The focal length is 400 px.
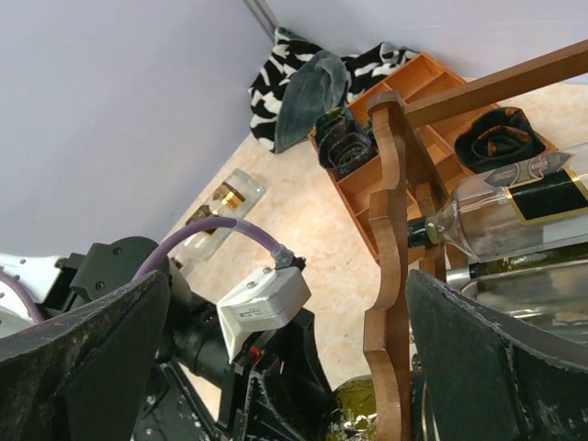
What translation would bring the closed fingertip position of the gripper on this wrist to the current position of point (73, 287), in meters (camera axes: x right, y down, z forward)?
(-0.151, 0.025, 0.126)

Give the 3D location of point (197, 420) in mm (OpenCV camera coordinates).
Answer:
(-148, 308, 608)

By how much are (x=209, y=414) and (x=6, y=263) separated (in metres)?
0.374

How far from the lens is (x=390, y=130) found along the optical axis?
338 millimetres

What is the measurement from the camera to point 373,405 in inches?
11.03

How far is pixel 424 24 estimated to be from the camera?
0.689 m

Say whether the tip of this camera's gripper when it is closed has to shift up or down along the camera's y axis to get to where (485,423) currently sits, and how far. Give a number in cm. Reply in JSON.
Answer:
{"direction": "down", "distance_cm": 2.4}

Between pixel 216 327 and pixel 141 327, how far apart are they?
20.9 centimetres

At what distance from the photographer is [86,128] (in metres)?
0.840

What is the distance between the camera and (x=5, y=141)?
2.513 ft

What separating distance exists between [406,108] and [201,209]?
1.795 feet

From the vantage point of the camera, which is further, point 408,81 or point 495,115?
point 408,81

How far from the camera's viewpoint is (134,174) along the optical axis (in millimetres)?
932

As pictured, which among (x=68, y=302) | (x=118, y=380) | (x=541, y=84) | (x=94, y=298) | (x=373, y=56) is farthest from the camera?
(x=373, y=56)

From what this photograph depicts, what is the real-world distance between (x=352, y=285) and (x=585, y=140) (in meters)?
0.365

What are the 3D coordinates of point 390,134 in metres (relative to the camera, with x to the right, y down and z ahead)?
(0.082, -0.073, 0.338)

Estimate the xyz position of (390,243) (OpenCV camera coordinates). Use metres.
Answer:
(0.069, 0.016, 0.285)

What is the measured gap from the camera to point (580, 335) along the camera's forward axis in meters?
0.302

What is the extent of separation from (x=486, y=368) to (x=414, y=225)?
1.041 ft

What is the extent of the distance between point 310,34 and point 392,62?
287mm

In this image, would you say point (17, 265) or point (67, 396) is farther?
point (17, 265)

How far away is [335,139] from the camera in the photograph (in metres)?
0.689

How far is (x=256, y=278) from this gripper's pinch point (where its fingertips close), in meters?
0.127

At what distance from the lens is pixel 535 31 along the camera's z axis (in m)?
0.564

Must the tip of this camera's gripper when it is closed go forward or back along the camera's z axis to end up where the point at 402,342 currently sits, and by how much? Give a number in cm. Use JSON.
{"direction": "forward", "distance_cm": 10.0}

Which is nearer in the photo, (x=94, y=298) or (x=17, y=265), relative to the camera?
(x=94, y=298)

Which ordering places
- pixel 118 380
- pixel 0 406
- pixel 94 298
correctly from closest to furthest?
pixel 0 406 → pixel 118 380 → pixel 94 298
